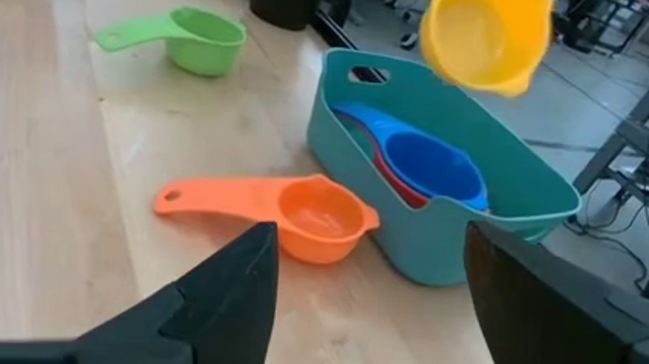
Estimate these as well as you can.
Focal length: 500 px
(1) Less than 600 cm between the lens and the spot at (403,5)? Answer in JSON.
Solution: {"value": true}
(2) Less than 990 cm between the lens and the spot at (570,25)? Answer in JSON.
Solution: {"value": true}
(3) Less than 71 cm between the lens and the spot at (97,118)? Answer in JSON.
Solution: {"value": true}
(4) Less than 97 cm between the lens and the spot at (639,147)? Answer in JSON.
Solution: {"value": false}
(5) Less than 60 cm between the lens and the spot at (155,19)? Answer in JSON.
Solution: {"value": true}
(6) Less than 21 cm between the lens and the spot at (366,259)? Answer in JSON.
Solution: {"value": false}
